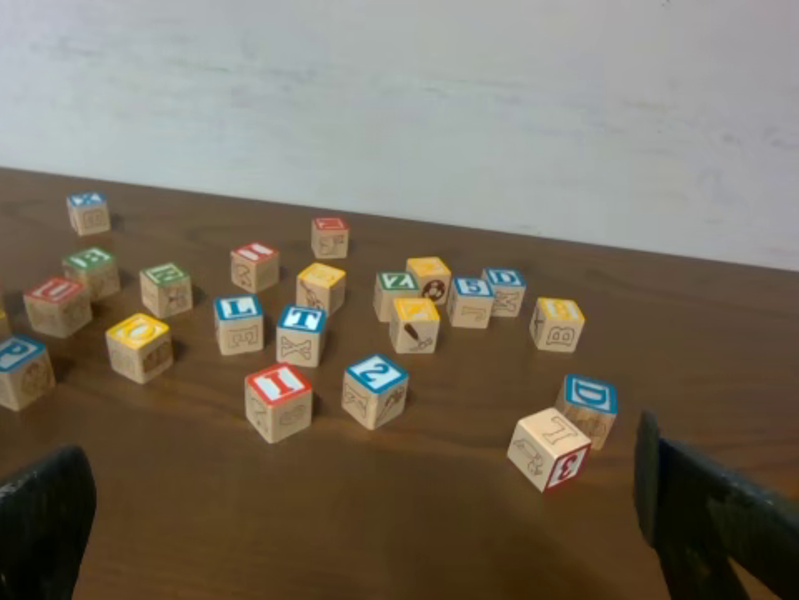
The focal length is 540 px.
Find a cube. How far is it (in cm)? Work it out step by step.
Location: (551, 444)
Endpoints: (520, 420), (575, 476)
Size in pixels = √((575 - 520)² + (476 - 420)²) = 78 px
Physical size ≈ 4.5 cm
Depth = focal length × physical size / size in pixels = 540 × 4.5 / 78 = 31.2 cm
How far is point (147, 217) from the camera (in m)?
0.568
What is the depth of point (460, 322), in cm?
43.7
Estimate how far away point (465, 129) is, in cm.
56.5
